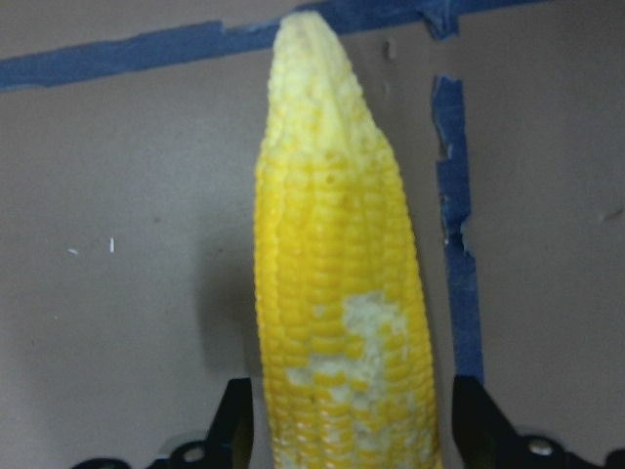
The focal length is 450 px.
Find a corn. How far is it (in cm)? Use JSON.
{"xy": [346, 352], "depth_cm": 10.8}
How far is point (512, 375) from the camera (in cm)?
16.3
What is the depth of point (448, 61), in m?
0.135
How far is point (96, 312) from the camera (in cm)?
15.5
